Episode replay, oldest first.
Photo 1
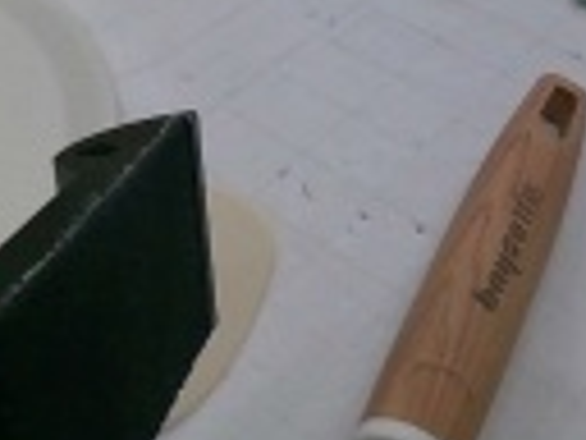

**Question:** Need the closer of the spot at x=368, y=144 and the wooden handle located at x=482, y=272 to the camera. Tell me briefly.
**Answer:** The wooden handle located at x=482, y=272, I think.

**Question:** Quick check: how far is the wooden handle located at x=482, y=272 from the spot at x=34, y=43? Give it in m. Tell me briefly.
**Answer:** That's roughly 0.145 m.

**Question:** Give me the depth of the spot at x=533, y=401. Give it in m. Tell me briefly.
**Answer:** 0.210 m, roughly.

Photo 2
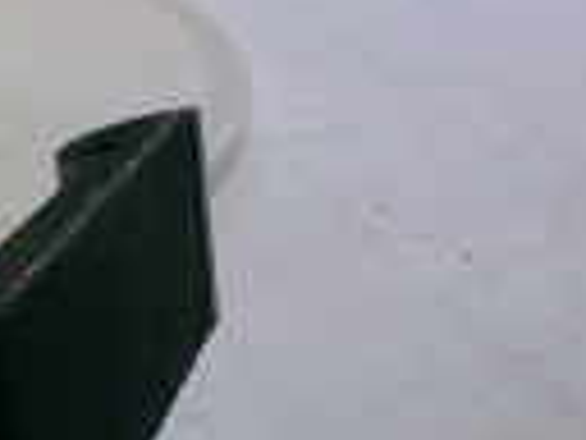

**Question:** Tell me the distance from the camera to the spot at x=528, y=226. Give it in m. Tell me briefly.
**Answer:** Depth: 0.300 m.

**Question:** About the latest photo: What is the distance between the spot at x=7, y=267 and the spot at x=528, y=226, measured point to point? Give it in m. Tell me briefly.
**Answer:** approx 0.239 m

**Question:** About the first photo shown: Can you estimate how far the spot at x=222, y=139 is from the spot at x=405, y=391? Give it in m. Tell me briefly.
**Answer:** roughly 0.104 m

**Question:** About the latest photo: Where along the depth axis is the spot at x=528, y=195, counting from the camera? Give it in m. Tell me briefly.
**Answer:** That's 0.318 m.

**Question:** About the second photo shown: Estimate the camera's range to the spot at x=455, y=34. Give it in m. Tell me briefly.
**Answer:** Looks like 0.414 m.

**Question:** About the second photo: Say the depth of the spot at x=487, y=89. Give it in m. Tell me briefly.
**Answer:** Looks like 0.378 m.

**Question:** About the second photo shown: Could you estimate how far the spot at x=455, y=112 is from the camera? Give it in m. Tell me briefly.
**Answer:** That's 0.355 m.

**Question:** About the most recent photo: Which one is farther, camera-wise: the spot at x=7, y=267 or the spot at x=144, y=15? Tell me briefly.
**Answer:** The spot at x=144, y=15 is further.

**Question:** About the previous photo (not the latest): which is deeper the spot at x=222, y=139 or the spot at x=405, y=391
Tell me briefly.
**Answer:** The spot at x=222, y=139 sits farther back.

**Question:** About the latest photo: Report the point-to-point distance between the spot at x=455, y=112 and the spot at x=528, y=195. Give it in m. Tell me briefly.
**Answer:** Somewhere around 0.052 m.

